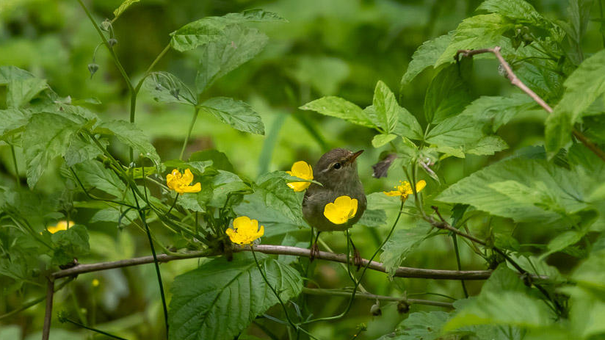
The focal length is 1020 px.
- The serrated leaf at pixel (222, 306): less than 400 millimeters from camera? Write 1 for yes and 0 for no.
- 0
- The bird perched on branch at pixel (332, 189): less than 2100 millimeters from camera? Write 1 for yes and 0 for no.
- 1
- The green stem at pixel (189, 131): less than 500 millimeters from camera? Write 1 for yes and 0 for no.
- 0
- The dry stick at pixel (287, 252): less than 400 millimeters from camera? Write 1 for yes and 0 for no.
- 0
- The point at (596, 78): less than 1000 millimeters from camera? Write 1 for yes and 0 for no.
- 1
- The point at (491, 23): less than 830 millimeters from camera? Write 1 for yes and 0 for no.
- 1
